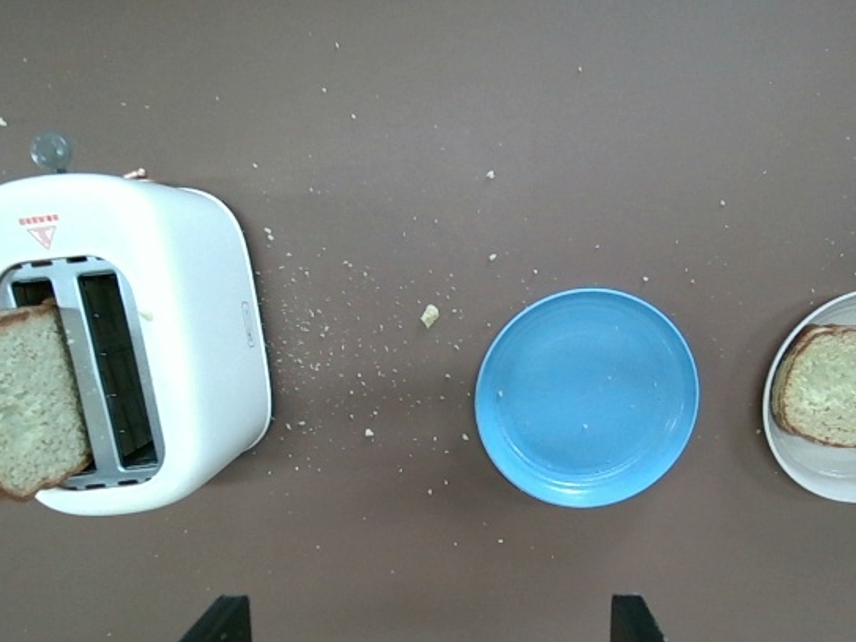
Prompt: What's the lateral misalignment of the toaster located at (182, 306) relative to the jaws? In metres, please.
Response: 0.176 metres to the left.

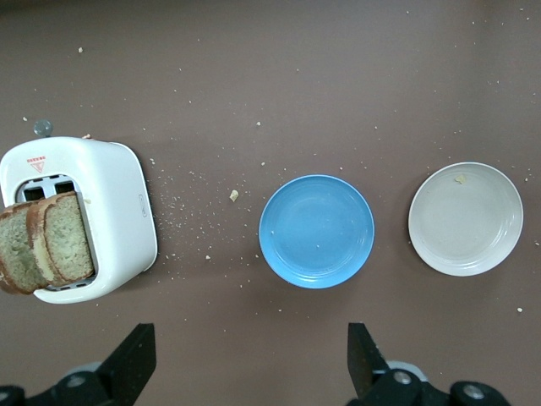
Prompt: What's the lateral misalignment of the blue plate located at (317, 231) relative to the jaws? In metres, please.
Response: 0.087 metres to the right.

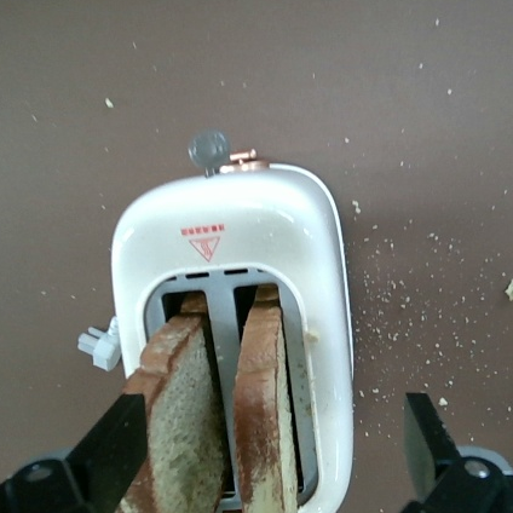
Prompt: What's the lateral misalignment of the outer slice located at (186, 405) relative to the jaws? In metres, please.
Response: 0.050 metres to the left.

